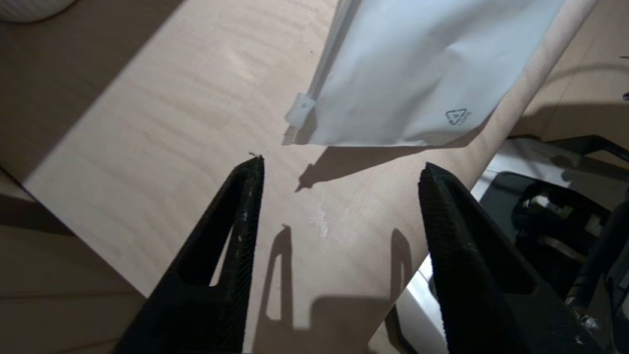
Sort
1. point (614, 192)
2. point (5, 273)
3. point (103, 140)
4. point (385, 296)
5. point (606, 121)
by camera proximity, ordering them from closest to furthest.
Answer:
point (385, 296) < point (103, 140) < point (5, 273) < point (614, 192) < point (606, 121)

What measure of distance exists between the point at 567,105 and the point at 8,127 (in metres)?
1.105

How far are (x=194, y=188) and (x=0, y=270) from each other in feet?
1.769

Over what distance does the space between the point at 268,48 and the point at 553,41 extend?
0.545ft

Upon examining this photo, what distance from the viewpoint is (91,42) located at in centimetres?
24.5

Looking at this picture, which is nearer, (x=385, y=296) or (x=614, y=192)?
(x=385, y=296)

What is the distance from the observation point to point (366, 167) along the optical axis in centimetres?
20.8

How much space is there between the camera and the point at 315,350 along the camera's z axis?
188 mm

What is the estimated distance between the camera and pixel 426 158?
0.682 feet

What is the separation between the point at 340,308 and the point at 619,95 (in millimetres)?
1104

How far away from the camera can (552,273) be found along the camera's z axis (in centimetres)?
69.4

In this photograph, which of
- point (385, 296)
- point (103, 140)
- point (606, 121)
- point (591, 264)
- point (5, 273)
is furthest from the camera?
point (606, 121)

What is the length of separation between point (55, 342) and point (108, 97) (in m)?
0.733

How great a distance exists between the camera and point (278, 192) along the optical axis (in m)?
0.208

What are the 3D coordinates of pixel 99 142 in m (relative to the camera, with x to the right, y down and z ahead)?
(-0.126, -0.020, 0.226)

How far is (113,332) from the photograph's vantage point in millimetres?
896

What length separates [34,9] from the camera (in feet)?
0.792

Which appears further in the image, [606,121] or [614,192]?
[606,121]

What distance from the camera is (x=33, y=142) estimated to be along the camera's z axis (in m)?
0.230

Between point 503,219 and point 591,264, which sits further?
point 503,219

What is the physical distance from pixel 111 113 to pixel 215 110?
6.4 centimetres

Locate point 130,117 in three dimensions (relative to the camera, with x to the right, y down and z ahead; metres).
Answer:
(-0.108, -0.035, 0.228)

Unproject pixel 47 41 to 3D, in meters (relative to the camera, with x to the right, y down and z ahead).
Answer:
(-0.173, -0.087, 0.249)
